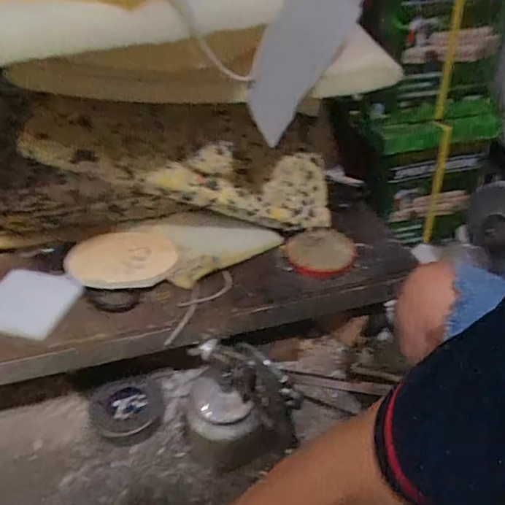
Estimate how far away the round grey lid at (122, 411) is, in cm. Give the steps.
Opposite edges: (88, 410), (164, 410)
True span: about 11.3 cm
Span in pixels = 164 - 88 = 76 px
Focal length: about 460 px
Depth = focal length * true span / span in pixels = 460 * 11.3 / 76 = 68.4 cm
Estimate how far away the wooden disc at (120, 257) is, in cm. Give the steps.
Opposite edges: (62, 263), (178, 258)
True span: about 16.9 cm
Span in pixels = sqrt((178 - 62)^2 + (263 - 258)^2) = 116 px
Depth = focal length * true span / span in pixels = 460 * 16.9 / 116 = 67.0 cm
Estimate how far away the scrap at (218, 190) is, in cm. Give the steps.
Opposite edges: (143, 178), (327, 203)
True span: about 29.2 cm
Span in pixels = sqrt((327 - 143)^2 + (203 - 178)^2) = 186 px
Depth = focal length * true span / span in pixels = 460 * 29.2 / 186 = 72.2 cm
